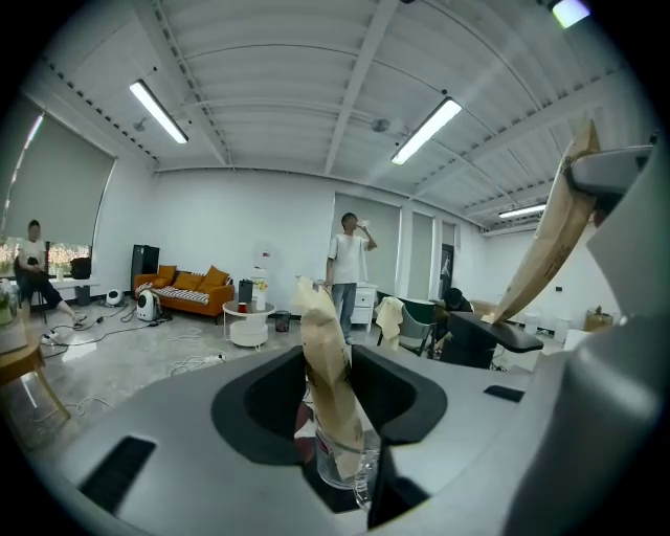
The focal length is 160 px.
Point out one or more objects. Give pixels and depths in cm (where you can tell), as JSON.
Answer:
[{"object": "tan paper wrapper", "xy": [325, 360]}, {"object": "person", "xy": [344, 266], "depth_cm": 182.7}, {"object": "clear glass cup", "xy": [340, 461]}, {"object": "orange sofa", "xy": [188, 289], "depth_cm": 199.1}]

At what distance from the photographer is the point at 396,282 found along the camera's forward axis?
10.486 ft

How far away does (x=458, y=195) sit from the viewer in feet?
8.699

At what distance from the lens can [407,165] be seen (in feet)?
7.298

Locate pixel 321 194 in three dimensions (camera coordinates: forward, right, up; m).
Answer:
(2.690, -0.194, 1.328)

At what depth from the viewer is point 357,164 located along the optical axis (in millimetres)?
2409

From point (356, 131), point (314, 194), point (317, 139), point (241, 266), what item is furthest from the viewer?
point (314, 194)

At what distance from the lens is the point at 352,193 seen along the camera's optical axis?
9.298 feet

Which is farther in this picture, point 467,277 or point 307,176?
point 467,277

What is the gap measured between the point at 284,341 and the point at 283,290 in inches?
38.39

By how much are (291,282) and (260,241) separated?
0.868m

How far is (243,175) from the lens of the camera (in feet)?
7.816

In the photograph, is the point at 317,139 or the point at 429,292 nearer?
the point at 317,139

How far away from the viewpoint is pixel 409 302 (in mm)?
2441

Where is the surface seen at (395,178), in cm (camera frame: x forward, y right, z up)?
(264.6, 118.5, 169.5)

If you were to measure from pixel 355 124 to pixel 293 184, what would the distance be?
144.9cm

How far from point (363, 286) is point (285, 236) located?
1.528 m

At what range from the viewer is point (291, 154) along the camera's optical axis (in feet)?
7.358
